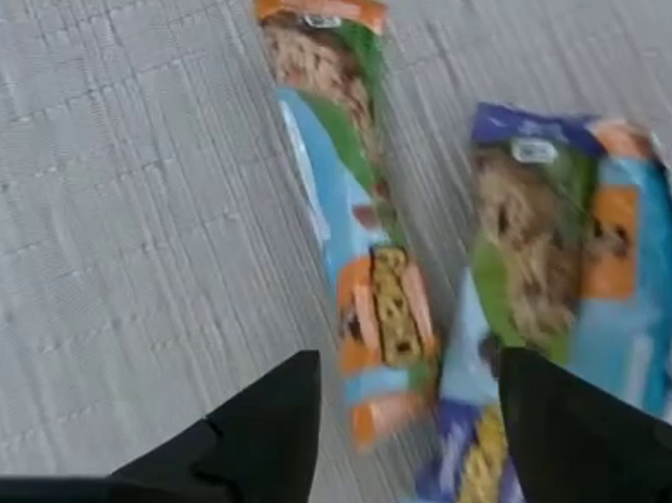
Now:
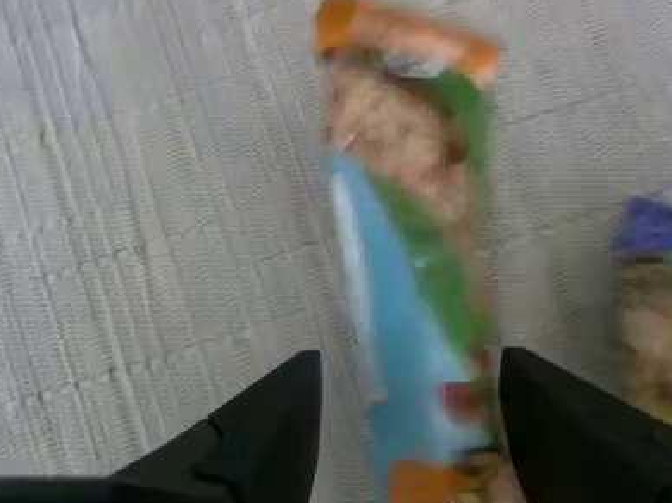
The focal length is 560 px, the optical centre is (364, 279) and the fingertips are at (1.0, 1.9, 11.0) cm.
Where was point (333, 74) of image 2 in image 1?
[270, 32]
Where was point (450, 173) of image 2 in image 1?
[351, 84]
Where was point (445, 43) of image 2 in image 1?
[346, 5]
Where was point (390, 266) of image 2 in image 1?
[321, 147]
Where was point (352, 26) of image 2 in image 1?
[279, 0]
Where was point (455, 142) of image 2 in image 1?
[356, 64]
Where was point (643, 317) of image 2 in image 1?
[489, 178]
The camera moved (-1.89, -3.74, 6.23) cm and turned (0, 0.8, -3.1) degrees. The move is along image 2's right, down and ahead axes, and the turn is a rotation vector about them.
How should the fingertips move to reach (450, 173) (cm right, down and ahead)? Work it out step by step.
In image 1: (351, 84)
Lens distortion: small
Without the rotation = (351, 84) rotated by (0, -0.8, 3.1) degrees = (354, 83)
Shift in x = 354 - 450 = -96 px
Pixels from centre = 354 - 364 = -10 px
Depth = (focal length * move right - pixels from centre * move ahead) / shift = (560 * (-1.89) - (-10) * 6.23) / (-96) = (-1058.4 - (-62.3)) / (-96) = -996.1 / (-96) = 10.4 cm
Right of the camera = (x - centre x) * depth / focal length = (450 - 364) * 10.4 / 560 = 1.6 cm
Down from the camera = (y - centre y) * depth / focal length = (173 - 279) * 10.4 / 560 = -2.0 cm
Offset = (right, down, depth) - fingertips = (1.6, -2.0, 10.4) - (1.0, 1.9, 11.0) = (0.6, -3.9, -0.6) cm
Between the fingers? no
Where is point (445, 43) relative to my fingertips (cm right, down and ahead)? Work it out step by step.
In image 1: (346, 5)
Lens distortion: small
Without the rotation = (346, 5) rotated by (0, -0.8, 3.1) degrees = (353, 4)
Shift in x = 353 - 445 = -92 px
Pixels from centre = 353 - 364 = -11 px
Depth = (focal length * move right - pixels from centre * move ahead) / shift = (560 * (-1.89) - (-11) * 6.23) / (-92) = (-1058.4 - (-68.53)) / (-92) = -989.87 / (-92) = 10.8 cm
Right of the camera = (x - centre x) * depth / focal length = (445 - 364) * 10.8 / 560 = 1.6 cm
Down from the camera = (y - centre y) * depth / focal length = (43 - 279) * 10.8 / 560 = -4.6 cm
Offset = (right, down, depth) - fingertips = (1.6, -4.6, 10.8) - (1.0, 1.9, 11.0) = (0.6, -6.5, -0.2) cm
Between the fingers? no
